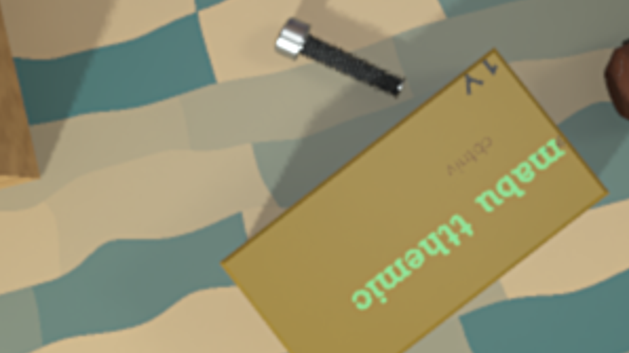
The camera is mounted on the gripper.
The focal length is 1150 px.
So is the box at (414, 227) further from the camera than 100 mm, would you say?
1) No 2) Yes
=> 2
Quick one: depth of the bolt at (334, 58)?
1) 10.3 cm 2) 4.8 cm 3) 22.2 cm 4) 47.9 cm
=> 3
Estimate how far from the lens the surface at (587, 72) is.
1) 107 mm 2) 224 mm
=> 2
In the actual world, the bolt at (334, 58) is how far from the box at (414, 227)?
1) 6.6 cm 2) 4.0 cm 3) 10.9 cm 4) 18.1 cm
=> 2
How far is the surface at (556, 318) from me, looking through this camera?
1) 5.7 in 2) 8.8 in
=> 2
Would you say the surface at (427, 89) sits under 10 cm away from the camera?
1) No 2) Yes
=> 1
